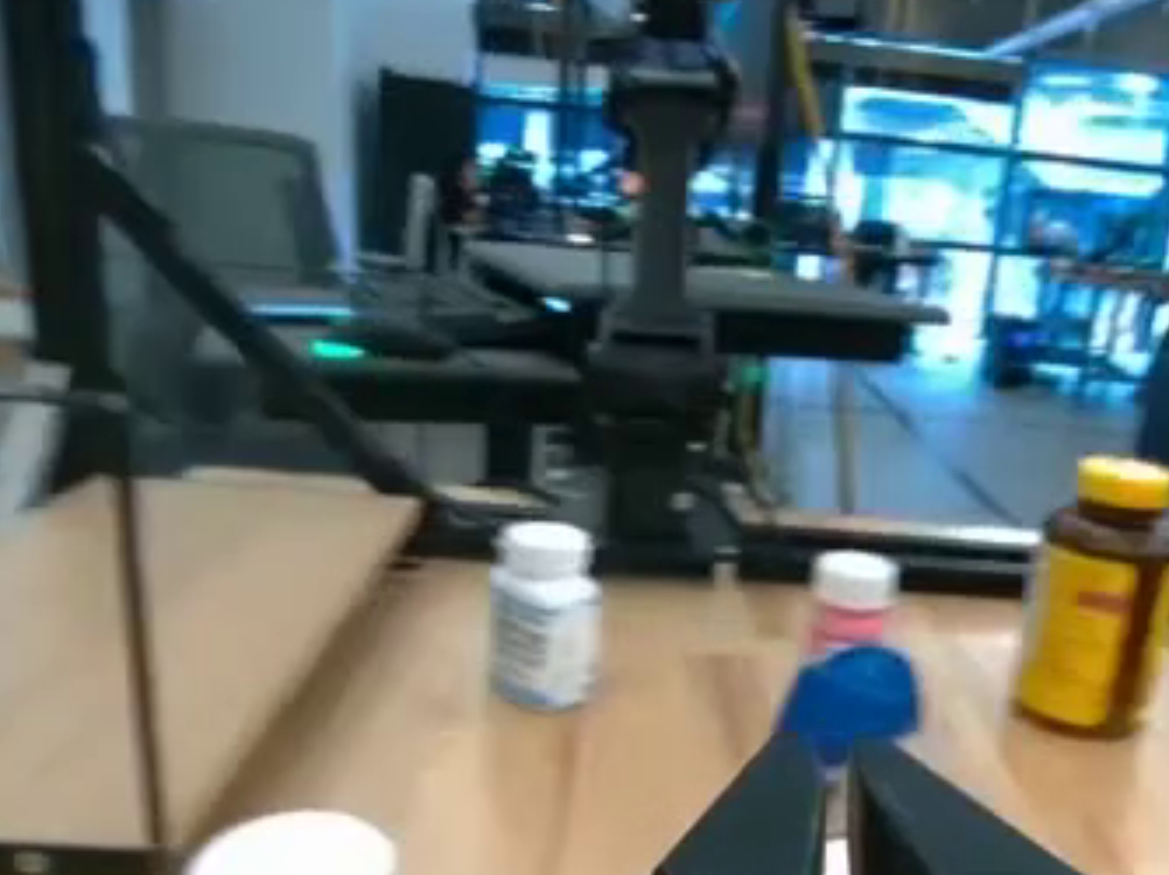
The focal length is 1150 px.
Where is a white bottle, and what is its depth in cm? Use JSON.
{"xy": [544, 589], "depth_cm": 53.5}
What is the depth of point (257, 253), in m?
2.20
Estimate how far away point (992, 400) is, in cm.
563.3
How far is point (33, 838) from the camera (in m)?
0.34
